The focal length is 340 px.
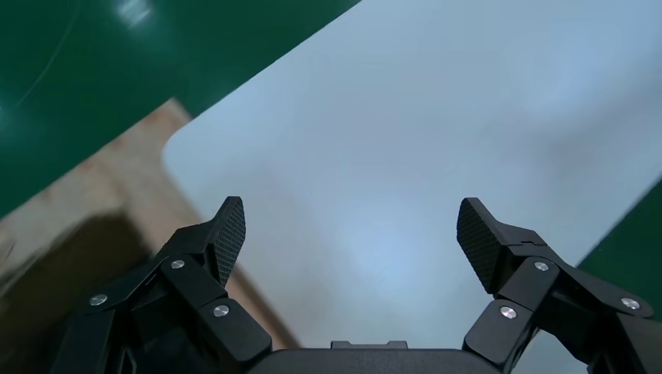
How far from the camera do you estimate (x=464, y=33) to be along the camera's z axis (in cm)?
57.7

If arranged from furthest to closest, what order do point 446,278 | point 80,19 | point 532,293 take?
point 80,19 → point 446,278 → point 532,293

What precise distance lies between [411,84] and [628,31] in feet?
1.192

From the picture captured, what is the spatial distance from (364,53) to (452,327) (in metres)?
0.472

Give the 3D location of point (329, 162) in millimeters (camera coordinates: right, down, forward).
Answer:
(-5, -47, 562)

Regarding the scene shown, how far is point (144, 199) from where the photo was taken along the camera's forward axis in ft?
1.830

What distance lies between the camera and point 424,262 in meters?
0.522

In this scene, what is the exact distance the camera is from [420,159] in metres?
0.548

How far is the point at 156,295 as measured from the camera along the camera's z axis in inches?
3.92

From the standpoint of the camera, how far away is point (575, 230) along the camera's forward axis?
0.502 meters

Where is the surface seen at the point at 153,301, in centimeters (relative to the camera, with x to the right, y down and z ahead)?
(-5.1, 3.2, 9.7)

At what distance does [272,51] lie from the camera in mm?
677

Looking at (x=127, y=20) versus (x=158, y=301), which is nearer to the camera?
(x=158, y=301)

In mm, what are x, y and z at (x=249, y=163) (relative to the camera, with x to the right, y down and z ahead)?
(-138, -47, 568)

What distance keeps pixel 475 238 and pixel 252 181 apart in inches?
18.10

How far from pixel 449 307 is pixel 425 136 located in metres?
0.269

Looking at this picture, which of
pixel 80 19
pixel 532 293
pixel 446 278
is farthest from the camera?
pixel 80 19

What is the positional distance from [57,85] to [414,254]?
0.725 m

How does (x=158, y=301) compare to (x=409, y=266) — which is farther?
(x=409, y=266)

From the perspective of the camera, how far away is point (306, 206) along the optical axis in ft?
1.795

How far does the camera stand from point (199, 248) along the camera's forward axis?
115mm

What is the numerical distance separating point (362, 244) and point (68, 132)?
57.7 cm
